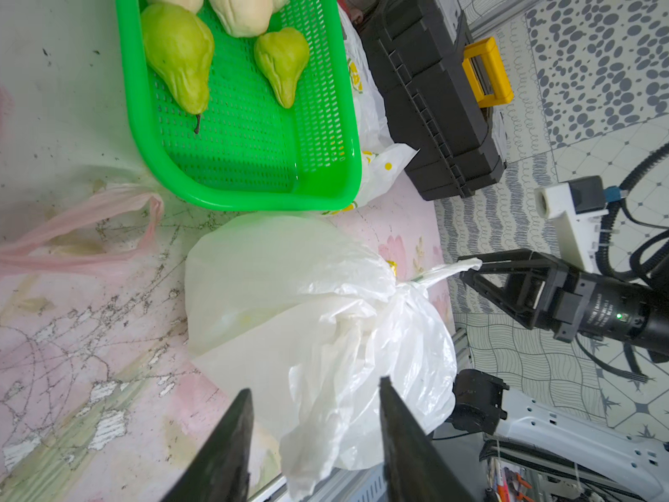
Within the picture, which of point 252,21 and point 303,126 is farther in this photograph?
point 303,126

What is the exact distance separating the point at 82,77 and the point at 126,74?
108mm

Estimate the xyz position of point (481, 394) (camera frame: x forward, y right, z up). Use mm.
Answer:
(487, 240, -220)

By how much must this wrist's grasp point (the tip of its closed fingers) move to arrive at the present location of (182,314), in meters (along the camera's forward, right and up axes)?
(0.186, -0.151, -0.013)

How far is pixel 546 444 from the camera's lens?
44.8 centimetres

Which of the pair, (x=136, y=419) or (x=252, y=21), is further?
(x=252, y=21)

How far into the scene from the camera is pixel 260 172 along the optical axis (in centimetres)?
37.0

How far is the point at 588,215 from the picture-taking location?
11.30 inches

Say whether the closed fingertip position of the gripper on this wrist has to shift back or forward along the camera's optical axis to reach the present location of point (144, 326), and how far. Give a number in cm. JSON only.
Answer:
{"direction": "forward", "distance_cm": 16.1}

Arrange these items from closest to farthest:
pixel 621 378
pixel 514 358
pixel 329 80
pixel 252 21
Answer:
pixel 252 21 < pixel 329 80 < pixel 621 378 < pixel 514 358

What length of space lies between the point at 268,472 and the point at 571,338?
0.35 metres

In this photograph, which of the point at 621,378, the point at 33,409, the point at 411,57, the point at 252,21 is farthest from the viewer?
the point at 621,378

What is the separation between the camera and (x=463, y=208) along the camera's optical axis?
32.12 inches

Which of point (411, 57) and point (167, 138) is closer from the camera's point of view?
point (167, 138)

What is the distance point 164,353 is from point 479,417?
0.47 metres

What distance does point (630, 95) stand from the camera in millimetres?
587

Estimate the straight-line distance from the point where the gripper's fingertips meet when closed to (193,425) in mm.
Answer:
254

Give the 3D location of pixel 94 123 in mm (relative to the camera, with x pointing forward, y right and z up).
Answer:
(244, -223, 111)

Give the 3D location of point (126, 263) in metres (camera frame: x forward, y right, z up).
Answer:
(0.252, -0.195, -0.011)

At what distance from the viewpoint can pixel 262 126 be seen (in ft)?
1.24

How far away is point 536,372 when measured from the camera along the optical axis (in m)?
0.73

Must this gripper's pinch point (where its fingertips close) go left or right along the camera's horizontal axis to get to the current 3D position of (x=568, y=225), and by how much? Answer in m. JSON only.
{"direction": "right", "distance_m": 0.236}

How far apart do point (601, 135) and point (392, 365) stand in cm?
73.0

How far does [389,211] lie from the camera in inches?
24.11

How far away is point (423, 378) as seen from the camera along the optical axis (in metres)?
0.22

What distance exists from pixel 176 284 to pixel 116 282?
0.169 feet

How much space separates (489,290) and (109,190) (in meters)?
0.38
